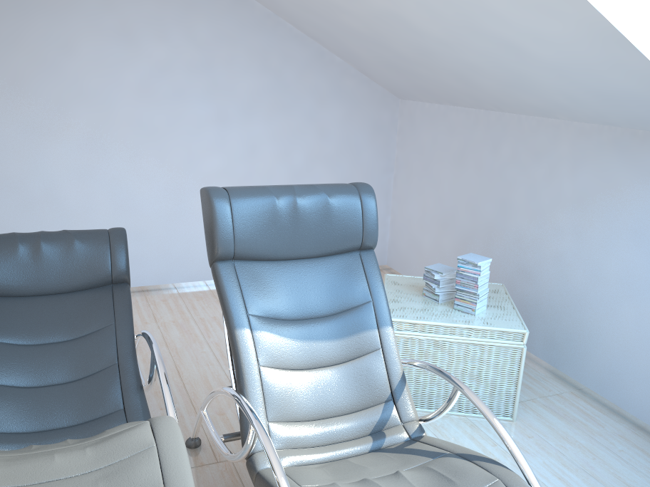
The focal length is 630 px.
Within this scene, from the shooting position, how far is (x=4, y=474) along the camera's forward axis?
5.31ft

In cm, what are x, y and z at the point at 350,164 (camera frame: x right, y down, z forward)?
(21, -66, 528)

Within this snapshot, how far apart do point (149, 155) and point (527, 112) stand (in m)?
2.63

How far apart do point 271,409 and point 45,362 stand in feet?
3.19

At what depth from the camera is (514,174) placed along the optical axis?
4064 millimetres

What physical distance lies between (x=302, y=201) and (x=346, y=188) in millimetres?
223

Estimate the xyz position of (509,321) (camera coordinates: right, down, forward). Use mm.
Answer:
(958, 404, 3289)

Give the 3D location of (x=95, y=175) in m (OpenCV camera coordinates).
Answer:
(-1.64, -0.49, 4.49)

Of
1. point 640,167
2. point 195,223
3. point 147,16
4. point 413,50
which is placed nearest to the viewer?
point 640,167

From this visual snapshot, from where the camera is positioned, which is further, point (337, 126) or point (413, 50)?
point (337, 126)

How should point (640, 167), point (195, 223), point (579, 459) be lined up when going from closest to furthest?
point (579, 459)
point (640, 167)
point (195, 223)

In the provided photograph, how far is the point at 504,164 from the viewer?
4.15 meters

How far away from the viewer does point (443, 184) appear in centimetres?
480

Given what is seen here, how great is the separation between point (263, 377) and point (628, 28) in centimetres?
188

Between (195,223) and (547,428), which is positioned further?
(195,223)

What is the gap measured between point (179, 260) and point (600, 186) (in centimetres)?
304

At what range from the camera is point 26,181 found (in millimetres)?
4323

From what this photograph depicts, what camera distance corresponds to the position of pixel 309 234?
261 cm

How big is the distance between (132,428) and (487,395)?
203 cm

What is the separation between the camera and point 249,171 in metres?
4.95

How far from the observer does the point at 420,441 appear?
92.5 inches

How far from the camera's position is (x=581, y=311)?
3.63 metres

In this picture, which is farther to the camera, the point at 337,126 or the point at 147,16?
the point at 337,126
